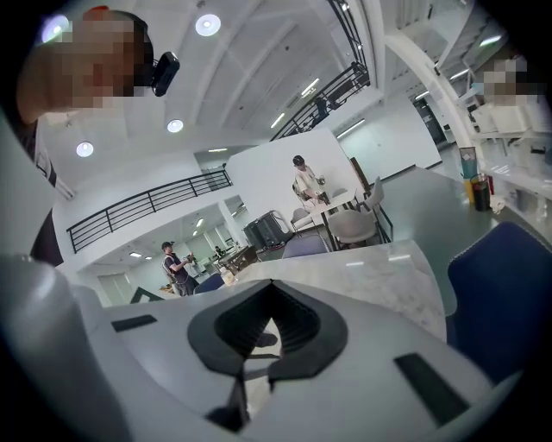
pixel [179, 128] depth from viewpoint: 325 cm.
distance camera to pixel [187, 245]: 748 cm.
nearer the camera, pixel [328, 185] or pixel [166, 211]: Pixel [328, 185].
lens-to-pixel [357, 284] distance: 34 cm.
